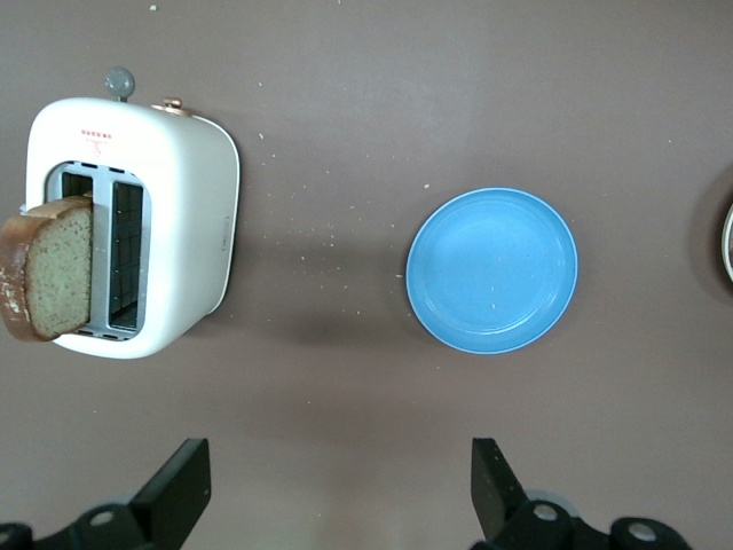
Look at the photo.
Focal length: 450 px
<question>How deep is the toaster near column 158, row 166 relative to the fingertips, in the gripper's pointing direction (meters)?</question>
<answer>0.203 m</answer>
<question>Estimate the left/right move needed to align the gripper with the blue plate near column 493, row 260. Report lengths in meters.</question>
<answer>right 0.156 m</answer>
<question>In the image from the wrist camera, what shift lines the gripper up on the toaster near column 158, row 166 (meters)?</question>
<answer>left 0.160 m; up 0.136 m</answer>
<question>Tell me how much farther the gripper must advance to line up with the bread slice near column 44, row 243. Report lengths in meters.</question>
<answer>0.160 m</answer>
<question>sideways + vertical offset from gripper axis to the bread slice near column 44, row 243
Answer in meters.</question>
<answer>left 0.226 m; up 0.075 m</answer>
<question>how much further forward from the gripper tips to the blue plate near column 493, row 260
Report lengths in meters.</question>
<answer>0.369 m</answer>
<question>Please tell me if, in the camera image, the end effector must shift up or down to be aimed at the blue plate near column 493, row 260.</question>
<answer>up</answer>
